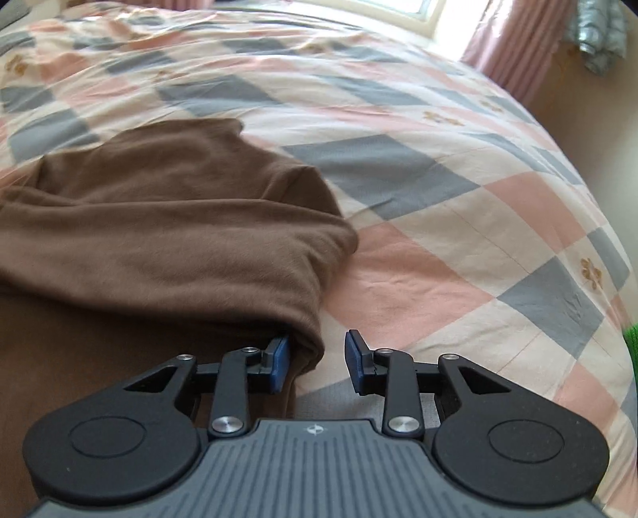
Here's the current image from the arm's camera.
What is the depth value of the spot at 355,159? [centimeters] 31.2 cm
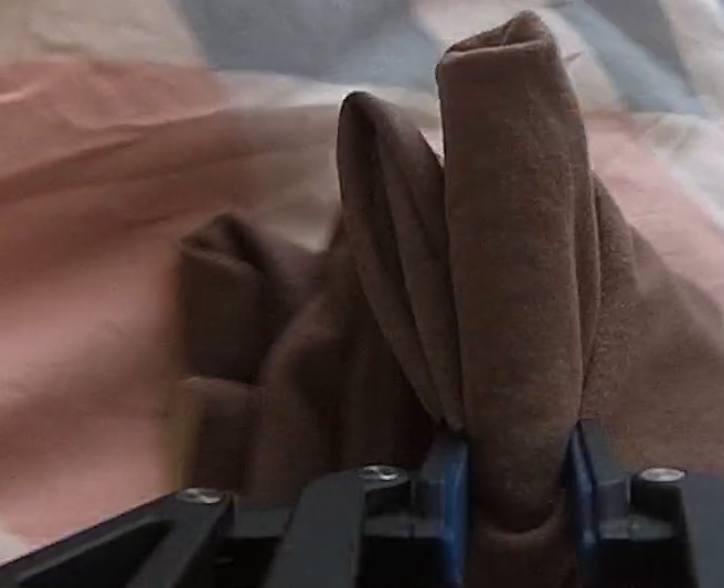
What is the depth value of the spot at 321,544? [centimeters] 8.6 cm
